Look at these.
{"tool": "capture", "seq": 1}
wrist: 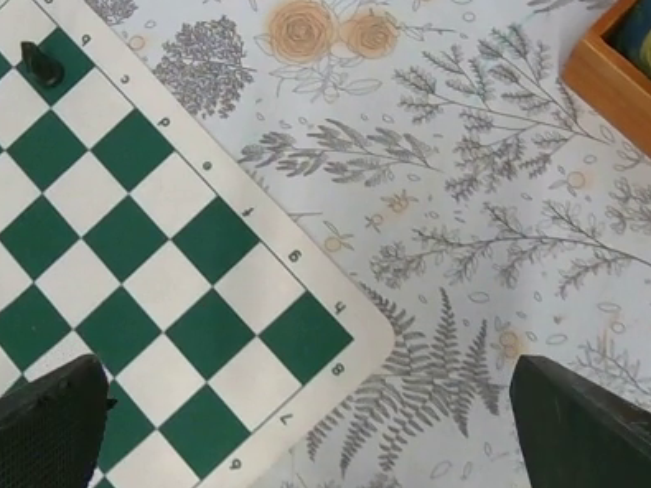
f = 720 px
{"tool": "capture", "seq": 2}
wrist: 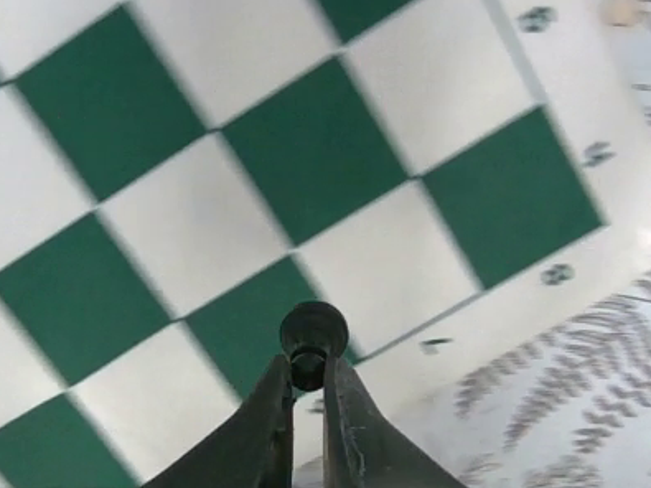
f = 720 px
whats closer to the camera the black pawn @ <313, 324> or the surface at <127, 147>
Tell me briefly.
Looks like the black pawn @ <313, 324>.
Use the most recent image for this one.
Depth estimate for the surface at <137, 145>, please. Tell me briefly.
Estimated at 7.2 inches.
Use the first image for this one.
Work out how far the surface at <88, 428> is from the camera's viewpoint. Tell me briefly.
It's 5.3 inches away.
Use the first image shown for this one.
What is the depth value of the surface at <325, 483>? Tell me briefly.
That's 14.4 inches.
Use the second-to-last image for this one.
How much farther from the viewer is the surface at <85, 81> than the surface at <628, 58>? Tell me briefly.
That's about 3.0 inches.
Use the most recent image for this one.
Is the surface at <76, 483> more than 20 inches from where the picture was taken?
No
